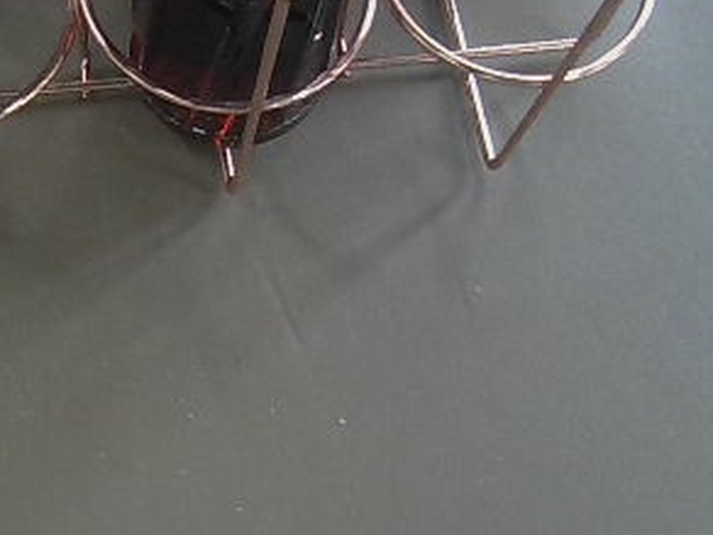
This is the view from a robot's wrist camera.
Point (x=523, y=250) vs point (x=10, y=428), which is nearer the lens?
point (x=10, y=428)

